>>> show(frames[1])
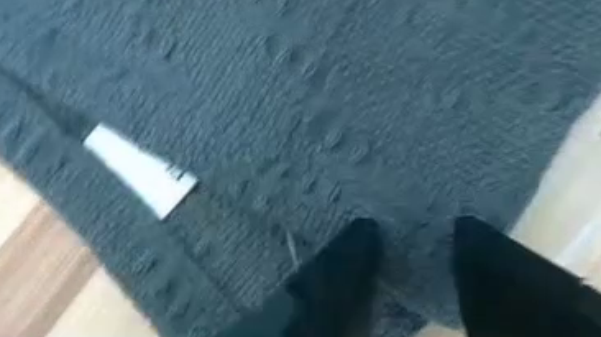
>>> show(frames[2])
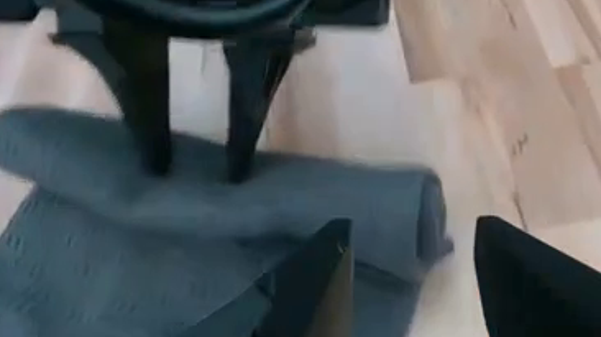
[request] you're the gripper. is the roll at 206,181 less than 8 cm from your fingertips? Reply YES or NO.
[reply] NO
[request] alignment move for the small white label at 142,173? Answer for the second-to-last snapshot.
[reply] 6.3 cm to the left and 0.9 cm up in the end effector's frame.
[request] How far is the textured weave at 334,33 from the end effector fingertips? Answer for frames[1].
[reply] The fingertips are 5.0 cm from the textured weave at 334,33.
